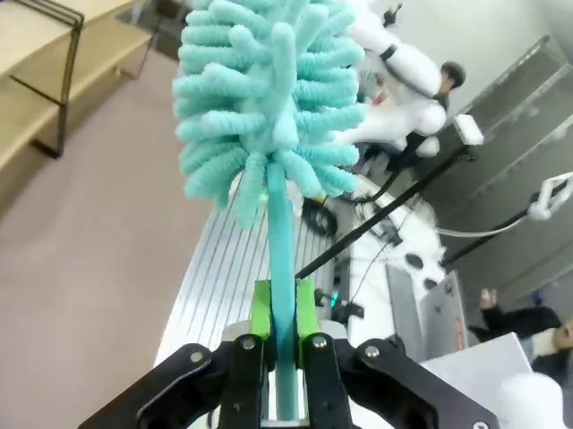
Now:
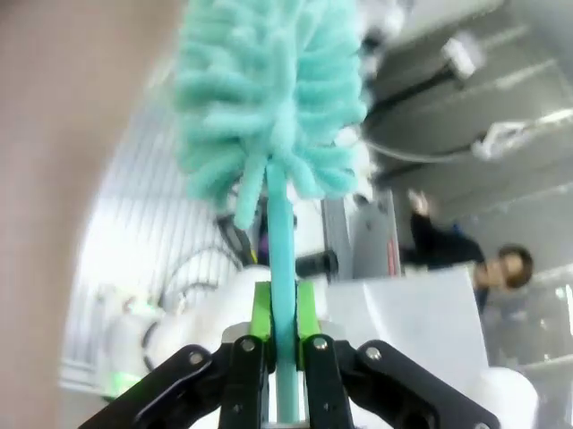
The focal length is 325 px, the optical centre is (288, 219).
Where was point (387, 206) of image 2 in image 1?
[452, 285]
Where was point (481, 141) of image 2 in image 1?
[536, 202]
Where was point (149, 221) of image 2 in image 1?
[223, 319]
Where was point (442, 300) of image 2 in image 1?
[499, 368]
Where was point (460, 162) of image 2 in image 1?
[533, 227]
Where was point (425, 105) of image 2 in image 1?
[491, 177]
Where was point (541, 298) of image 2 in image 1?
out of view
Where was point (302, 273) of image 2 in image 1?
hidden
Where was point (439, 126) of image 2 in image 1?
[507, 196]
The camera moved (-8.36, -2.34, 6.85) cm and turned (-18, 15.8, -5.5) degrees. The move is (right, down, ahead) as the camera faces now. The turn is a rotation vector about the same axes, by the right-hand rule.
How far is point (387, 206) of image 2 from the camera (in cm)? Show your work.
Same point in image 1: (452, 285)
Lens distortion: too large to triangulate
Estimated depth ≈ 107.9 cm
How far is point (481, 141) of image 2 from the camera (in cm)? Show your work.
Same point in image 1: (536, 202)
Lens distortion: too large to triangulate
Estimated depth ≈ 113.8 cm
